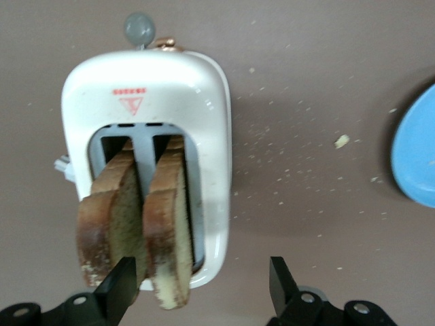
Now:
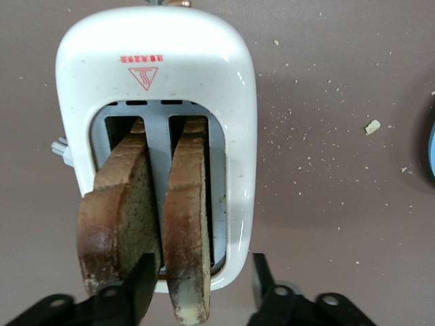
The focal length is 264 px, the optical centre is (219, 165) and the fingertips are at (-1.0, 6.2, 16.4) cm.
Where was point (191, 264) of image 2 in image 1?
[165, 251]
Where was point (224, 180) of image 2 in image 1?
[199, 187]
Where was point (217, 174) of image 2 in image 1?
[193, 182]
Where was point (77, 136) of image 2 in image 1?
[77, 153]
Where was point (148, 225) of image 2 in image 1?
[136, 227]
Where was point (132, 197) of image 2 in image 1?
[122, 202]
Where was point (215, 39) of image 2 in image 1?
[187, 75]
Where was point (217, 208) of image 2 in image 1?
[196, 213]
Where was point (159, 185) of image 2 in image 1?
[145, 192]
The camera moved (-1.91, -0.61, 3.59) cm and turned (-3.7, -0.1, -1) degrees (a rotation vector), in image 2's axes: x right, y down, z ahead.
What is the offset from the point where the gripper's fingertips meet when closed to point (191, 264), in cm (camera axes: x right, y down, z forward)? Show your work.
Same point in image 1: (165, 251)
Lens distortion: small
Without the rotation = (165, 251) rotated by (3.7, 0.1, 1) degrees = (165, 232)
Shift in y = 232 − 264 = -32 px
Pixels from centre = 232 − 165 = 67 px
Depth = (focal length × move down − pixels from centre × move ahead) ÷ shift = (264 × (-0.61) − 67 × 3.59) ÷ (-32) = (-161.04 − 240.53) ÷ (-32) = -401.57 ÷ (-32) = 12.5 cm
Right of the camera = (x − centre x) × depth ÷ focal length = (191 − 219) × 12.5 ÷ 264 = -1.3 cm
Down from the camera = (y − centre y) × depth ÷ focal length = (264 − 165) × 12.5 ÷ 264 = 4.7 cm
Offset = (right, down, depth) − fingertips = (-1.3, 4.7, 12.5) − (-1.0, 6.2, 16.4) = (-0.3, -1.5, -3.9) cm
Would the fingertips close on that exact spot? no
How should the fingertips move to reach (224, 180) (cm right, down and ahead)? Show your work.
Same point in image 1: (199, 187)
Lens distortion: small
Without the rotation = (199, 187) rotated by (3.7, 0.1, 1) degrees = (199, 170)
Shift in x = 199 − 224 = -25 px
Pixels from centre = 199 − 219 = -20 px
Depth = (focal length × move right − pixels from centre × move ahead) ÷ shift = (264 × (-1.91) − (-20) × 3.59) ÷ (-25) = (-504.24 − (-71.8)) ÷ (-25) = -432.44 ÷ (-25) = 17.3 cm
Right of the camera = (x − centre x) × depth ÷ focal length = (224 − 219) × 17.3 ÷ 264 = 0.3 cm
Down from the camera = (y − centre y) × depth ÷ focal length = (180 − 165) × 17.3 ÷ 264 = 1.0 cm
Offset = (right, down, depth) − fingertips = (0.3, 1.0, 17.3) − (-1.0, 6.2, 16.4) = (1.3, -5.2, 0.9) cm
Would the fingertips close on that exact spot? no
